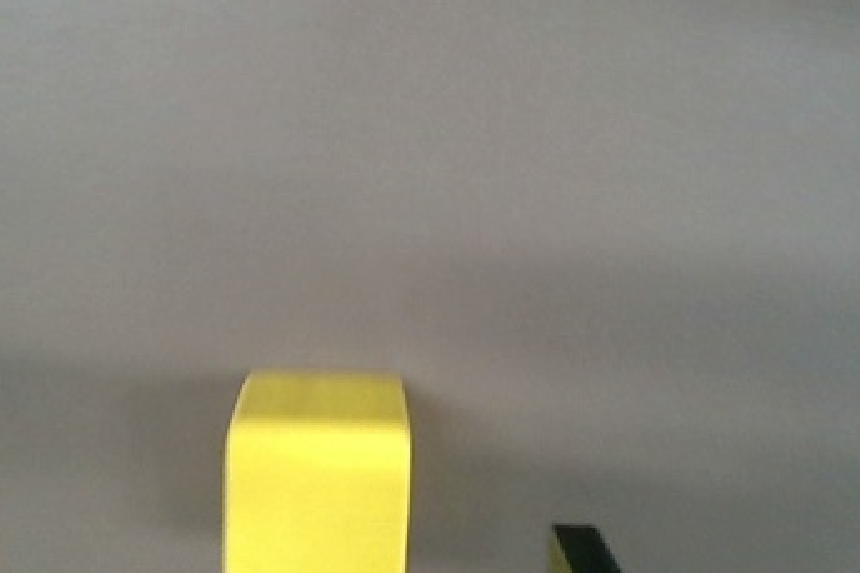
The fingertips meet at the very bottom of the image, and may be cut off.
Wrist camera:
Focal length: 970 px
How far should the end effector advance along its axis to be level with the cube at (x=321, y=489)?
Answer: 89 mm.
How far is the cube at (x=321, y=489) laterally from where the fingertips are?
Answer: 8 mm to the right.
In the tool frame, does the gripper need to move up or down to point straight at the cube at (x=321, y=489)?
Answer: Down.
